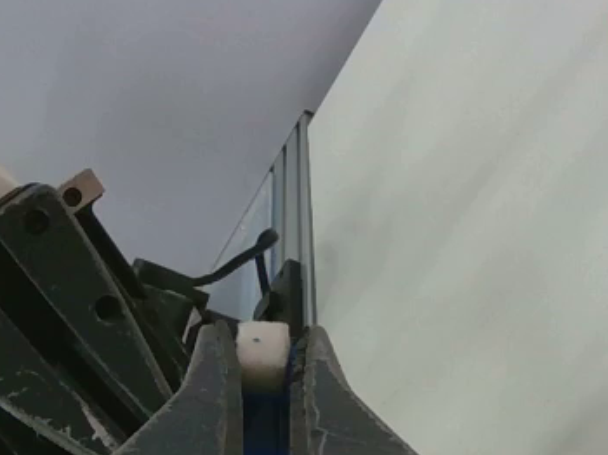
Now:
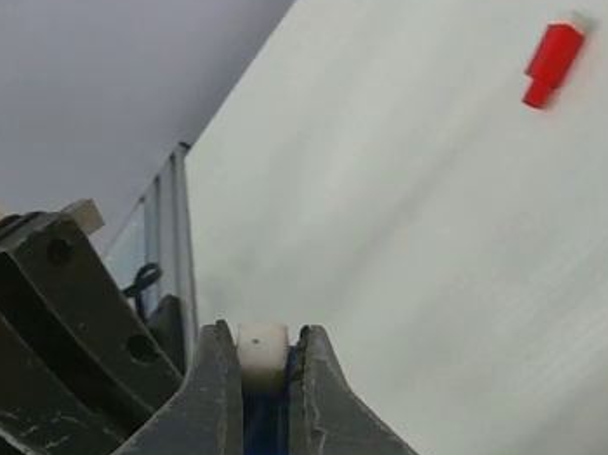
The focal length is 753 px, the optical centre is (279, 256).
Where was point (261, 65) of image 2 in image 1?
[373, 26]
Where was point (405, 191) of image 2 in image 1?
[499, 143]
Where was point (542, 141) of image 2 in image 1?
out of view
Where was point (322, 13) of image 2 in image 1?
out of view
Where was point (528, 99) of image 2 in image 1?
out of view
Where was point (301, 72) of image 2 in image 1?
[408, 30]
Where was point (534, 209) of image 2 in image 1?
out of view
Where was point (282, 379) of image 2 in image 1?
on the gripper
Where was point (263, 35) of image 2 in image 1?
out of view
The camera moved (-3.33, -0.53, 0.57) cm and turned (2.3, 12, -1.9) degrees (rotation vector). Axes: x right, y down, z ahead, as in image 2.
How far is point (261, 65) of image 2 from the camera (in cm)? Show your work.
Same point in image 1: (373, 26)
Lens distortion: small
Corrected for the turn = (373, 26) rotated by (-2.3, -12, 1.9) degrees = (221, 60)
Shift in x = 221 - 261 = -40 px
Pixels from centre = 221 - 279 = -58 px
Depth = (focal length * move right - pixels from centre * move ahead) / shift = (753 * (-3.33) - (-58) * 0.57) / (-40) = (-2507.49 - (-33.06)) / (-40) = -2474.43 / (-40) = 61.9 cm
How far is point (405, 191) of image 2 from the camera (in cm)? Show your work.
Same point in image 1: (499, 143)
Lens distortion: small
Corrected for the turn = (499, 143) rotated by (-2.3, -12, 1.9) degrees = (338, 182)
Shift in x = 338 - 405 = -67 px
Pixels from centre = 338 - 279 = 59 px
Depth = (focal length * move right - pixels from centre * move ahead) / shift = (753 * (-3.33) - 59 * 0.57) / (-67) = (-2507.49 - 33.63) / (-67) = -2541.12 / (-67) = 37.9 cm
